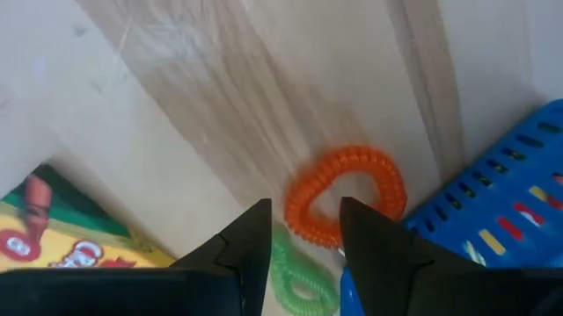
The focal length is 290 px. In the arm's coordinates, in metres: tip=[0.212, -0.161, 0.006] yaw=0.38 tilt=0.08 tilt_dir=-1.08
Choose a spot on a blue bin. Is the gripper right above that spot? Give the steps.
Blue bin: pixel (493, 220)
Going straight down, the gripper lands at: (305, 185)
Gap right in the picture ~ 0.064 m
Gap up in the picture ~ 0.002 m
Picture right, in the arm's axes = (cos(yaw), sin(yaw)) = (cos(0.38), sin(0.38)) = (0.929, 0.371)
Picture up, in the arm's axes = (-sin(yaw), cos(yaw)) = (-0.371, 0.929)
Move = gap right * picture right + gap up * picture up = 0.064 * (0.929, 0.371) + 0.002 * (-0.371, 0.929) = (0.059, 0.026) m
New position = tip + move = (0.212, -0.161) + (0.059, 0.026) = (0.271, -0.135) m
Distance to move = sqrt(0.059**2 + 0.026**2) = 0.064 m
Lined up (within 0.02 m)? 0.064 >= 0.02, so no
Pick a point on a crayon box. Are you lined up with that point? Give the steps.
Crayon box: pixel (62, 232)
Going straight down, the gripper lands at: (305, 185)
Gap right in the picture ~ -0.106 m
Gap up in the picture ~ -0.015 m
Picture right, in the arm's axes = (cos(yaw), sin(yaw)) = (cos(0.38), sin(0.38)) = (0.929, 0.371)
Picture up, in the arm's axes = (-sin(yaw), cos(yaw)) = (-0.371, 0.929)
Move = gap right * picture right + gap up * picture up = -0.106 * (0.929, 0.371) + (-0.015) * (-0.371, 0.929) = (-0.093, -0.053) m
New position = tip + move = (0.212, -0.161) + (-0.093, -0.053) = (0.119, -0.214) m
Distance to move = sqrt((-0.093)**2 + (-0.053)**2) = 0.107 m
Lined up (within 0.02 m)? 0.107 >= 0.02, so no
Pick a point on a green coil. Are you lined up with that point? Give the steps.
Green coil: pixel (299, 276)
Going straight down, the gripper lands at: (305, 185)
Gap right in the picture ~ -0.001 m
Gap up in the picture ~ -0.059 m
Picture right, in the arm's axes = (cos(yaw), sin(yaw)) = (cos(0.38), sin(0.38)) = (0.929, 0.371)
Picture up, in the arm's axes = (-sin(yaw), cos(yaw)) = (-0.371, 0.929)
Move = gap right * picture right + gap up * picture up = -0.001 * (0.929, 0.371) + (-0.059) * (-0.371, 0.929) = (0.021, -0.055) m
New position = tip + move = (0.212, -0.161) + (0.021, -0.055) = (0.233, -0.216) m
Distance to move = sqrt(0.021**2 + (-0.055)**2) = 0.059 m
Lined up (within 0.02 m)? 0.059 >= 0.02, so no
